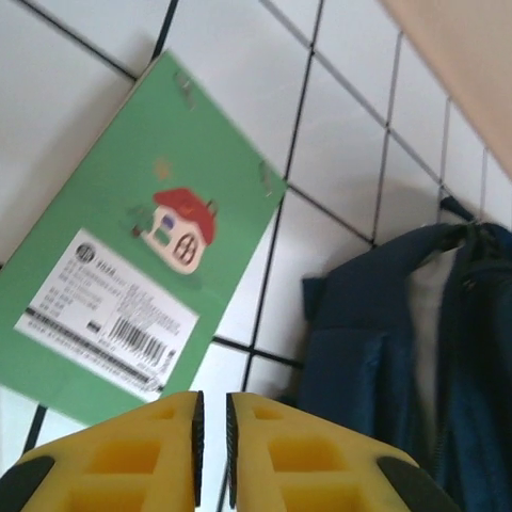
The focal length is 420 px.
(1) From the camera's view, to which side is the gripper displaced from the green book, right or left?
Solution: right
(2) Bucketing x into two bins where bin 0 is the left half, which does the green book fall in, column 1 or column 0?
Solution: column 0
